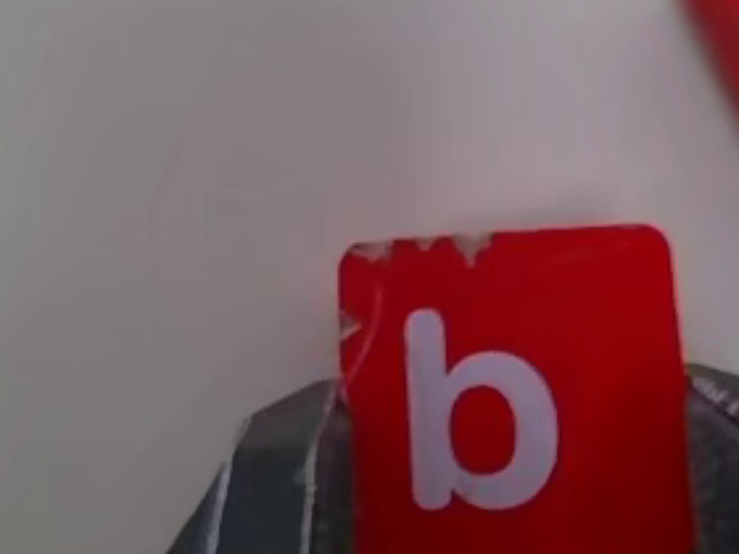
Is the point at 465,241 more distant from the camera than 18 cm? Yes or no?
No
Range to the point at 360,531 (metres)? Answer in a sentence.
The point at 360,531 appears at a camera distance of 0.092 m.
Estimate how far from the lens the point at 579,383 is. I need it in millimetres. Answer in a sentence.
The distance between the lens and the point at 579,383 is 93 mm.
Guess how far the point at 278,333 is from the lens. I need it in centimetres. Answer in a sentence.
The point at 278,333 has a depth from the camera of 11.1 cm.
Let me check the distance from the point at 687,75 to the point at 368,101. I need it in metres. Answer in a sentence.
The direct distance between the point at 687,75 and the point at 368,101 works out to 0.036 m.
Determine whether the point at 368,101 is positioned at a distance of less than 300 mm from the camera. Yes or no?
Yes
